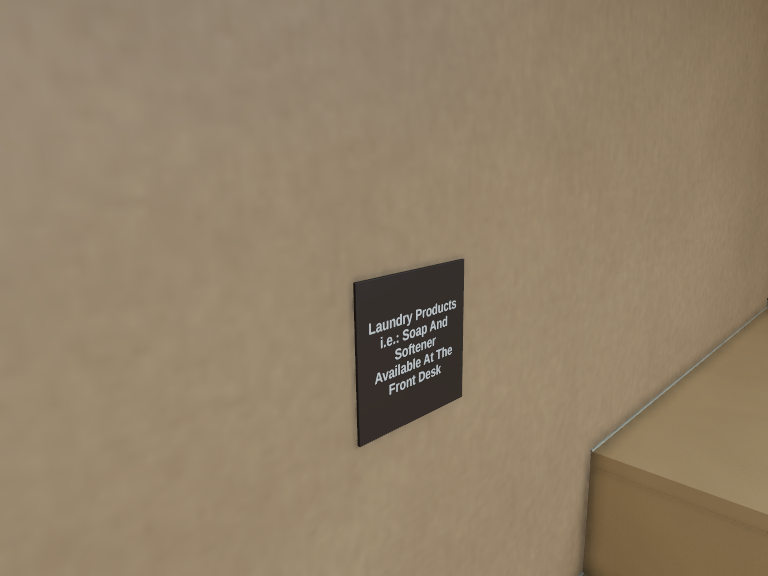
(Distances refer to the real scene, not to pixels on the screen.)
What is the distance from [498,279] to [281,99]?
0.457 m

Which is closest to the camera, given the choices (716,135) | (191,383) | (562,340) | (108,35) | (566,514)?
(108,35)

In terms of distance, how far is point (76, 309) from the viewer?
1.464 feet

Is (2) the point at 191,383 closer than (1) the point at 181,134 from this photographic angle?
No

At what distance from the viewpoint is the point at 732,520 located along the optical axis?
1055mm

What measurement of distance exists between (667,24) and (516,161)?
24.84 inches

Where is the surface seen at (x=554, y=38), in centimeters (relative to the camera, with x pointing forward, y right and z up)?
(88.6, 26.7, 39.0)

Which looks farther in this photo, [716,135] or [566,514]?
[716,135]

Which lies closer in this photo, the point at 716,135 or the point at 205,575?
the point at 205,575

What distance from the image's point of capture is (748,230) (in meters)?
1.948

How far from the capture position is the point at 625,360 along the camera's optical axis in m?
1.304

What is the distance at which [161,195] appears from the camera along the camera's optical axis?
481 millimetres

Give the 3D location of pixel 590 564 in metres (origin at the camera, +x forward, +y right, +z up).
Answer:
(1.286, 0.469, -0.627)

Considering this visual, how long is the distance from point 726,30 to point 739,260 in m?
0.795

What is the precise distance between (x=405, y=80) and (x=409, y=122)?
48 millimetres

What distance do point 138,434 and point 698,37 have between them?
4.786 feet

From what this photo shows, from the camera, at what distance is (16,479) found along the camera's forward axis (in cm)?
43.3

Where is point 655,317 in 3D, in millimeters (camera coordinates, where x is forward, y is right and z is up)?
(1406, 674, -73)

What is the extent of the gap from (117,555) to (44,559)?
0.060m

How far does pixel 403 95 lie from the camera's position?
66.9cm

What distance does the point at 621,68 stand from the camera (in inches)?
42.07

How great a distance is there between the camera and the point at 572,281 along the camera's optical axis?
105.3 centimetres

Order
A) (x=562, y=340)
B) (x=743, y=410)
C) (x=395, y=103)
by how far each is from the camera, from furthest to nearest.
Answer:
(x=743, y=410) > (x=562, y=340) > (x=395, y=103)
